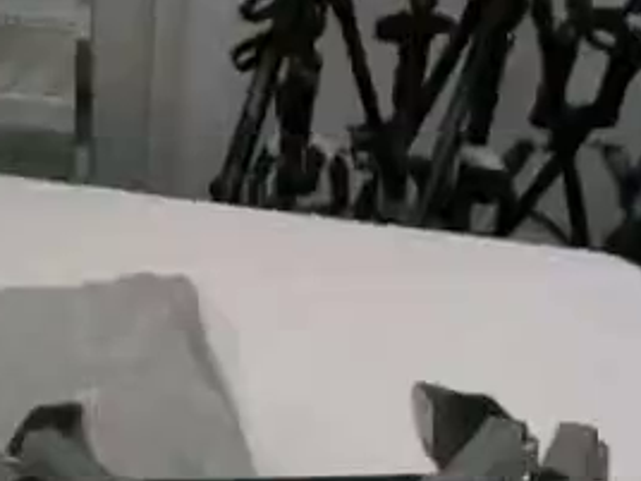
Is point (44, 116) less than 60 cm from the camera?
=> No
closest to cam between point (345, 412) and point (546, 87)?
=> Point (345, 412)
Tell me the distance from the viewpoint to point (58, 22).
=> 127 cm
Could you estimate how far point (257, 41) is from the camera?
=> 98 cm
